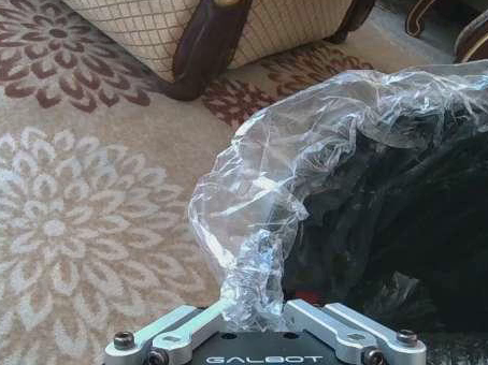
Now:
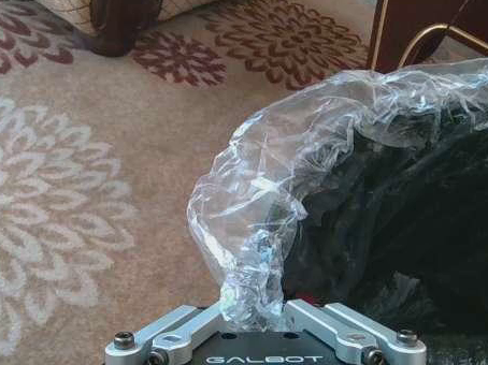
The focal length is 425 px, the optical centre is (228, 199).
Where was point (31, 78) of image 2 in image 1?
[113, 118]
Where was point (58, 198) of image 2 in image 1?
[136, 236]
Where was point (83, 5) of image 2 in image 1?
[167, 56]
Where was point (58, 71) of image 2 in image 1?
[137, 112]
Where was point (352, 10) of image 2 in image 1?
[402, 64]
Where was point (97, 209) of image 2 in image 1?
[170, 250]
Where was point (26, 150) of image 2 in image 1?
[109, 188]
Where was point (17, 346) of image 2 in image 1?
out of view
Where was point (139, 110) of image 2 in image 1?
[208, 154]
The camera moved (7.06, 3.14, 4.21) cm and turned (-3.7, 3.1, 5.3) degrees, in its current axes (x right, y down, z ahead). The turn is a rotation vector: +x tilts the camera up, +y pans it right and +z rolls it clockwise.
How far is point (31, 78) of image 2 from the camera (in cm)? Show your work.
Same point in image 1: (113, 118)
Lens distortion: small
Without the rotation = (113, 118) rotated by (3.7, -3.1, -5.3) degrees = (78, 100)
Parallax in x = 78 - 31 = 47 px
Pixels from centre = 78 - 228 = -150 px
Depth = (focal length * move right - pixels from centre * move ahead) / parallax = (425 * 7.06 - (-150) * 4.21) / 47 = (3000.5 - (-631.5)) / 47 = 3632 / 47 = 77.3 cm
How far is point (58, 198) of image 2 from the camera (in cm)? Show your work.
Same point in image 1: (136, 236)
Lens distortion: small
Without the rotation = (136, 236) rotated by (3.7, -3.1, -5.3) degrees = (115, 218)
Parallax in x = 115 - 58 = 57 px
Pixels from centre = 115 - 228 = -113 px
Depth = (focal length * move right - pixels from centre * move ahead) / parallax = (425 * 7.06 - (-113) * 4.21) / 57 = (3000.5 - (-475.73)) / 57 = 3476.23 / 57 = 61.0 cm
